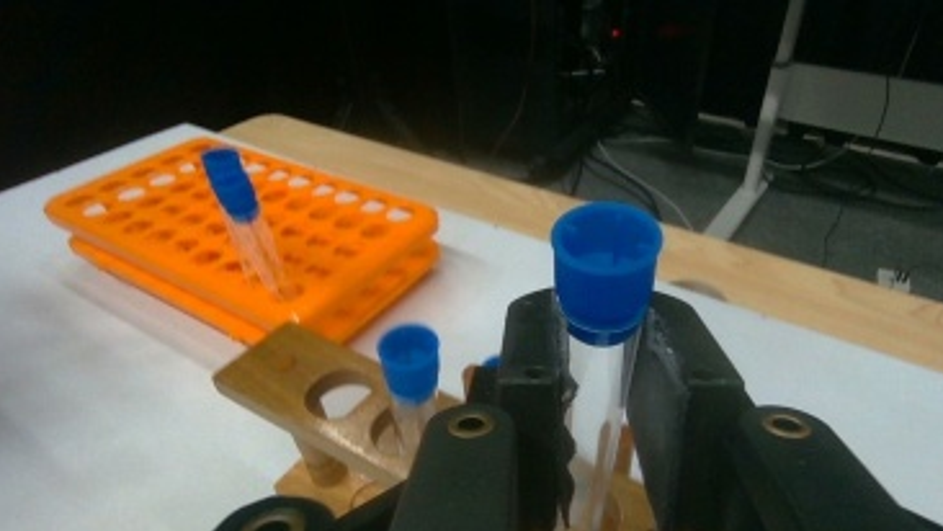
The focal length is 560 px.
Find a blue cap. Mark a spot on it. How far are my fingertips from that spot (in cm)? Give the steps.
Where the fingertips would meet: at (584, 341), depth ≈ 11.2 cm
Blue cap: at (606, 235), depth ≈ 7.7 cm
Ahead = object depth − fingertip depth = 7.7 − 11.2 = -3.5 cm
Right of the fingertips ≈ 0.0 cm
Down from the fingertips ≈ -1.6 cm
Straight-line distance = √(ahead² + right² + down²) = √((-3.5)² + 0.0² + (-1.6)²) = 3.8 cm
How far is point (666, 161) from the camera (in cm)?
189.8
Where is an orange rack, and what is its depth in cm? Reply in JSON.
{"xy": [140, 217], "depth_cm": 35.2}
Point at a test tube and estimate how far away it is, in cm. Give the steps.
Pixel: (251, 233)
Edge pixels: (218, 147), (273, 295)
Size in pixels = √((273 − 218)² + (295 − 147)²) = 158 px
Real size ≈ 7.3 cm
Distance from the camera = focal length × real size / size in pixels = 560 × 7.3 / 158 = 25.9 cm
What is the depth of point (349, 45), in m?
1.47
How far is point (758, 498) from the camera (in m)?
0.06
